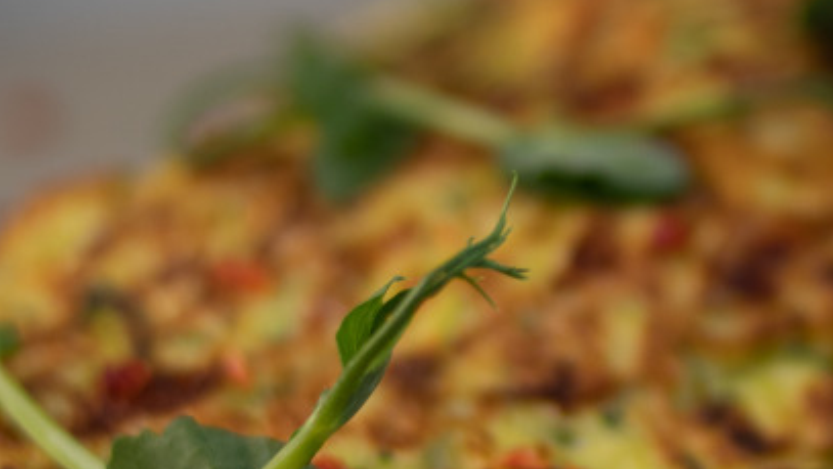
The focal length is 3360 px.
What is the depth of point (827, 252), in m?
0.307
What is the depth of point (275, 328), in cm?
30.1
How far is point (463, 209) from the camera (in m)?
0.316
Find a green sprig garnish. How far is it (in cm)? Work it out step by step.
Pixel: (410, 111)
Opposite edges: (189, 97), (688, 173)
Size in pixels = √((688 − 189)² + (173 − 97)²) = 505 px
True size ≈ 4.9 cm
Depth = focal length × true size / size in pixels = 3360 × 4.9 / 505 = 32.6 cm
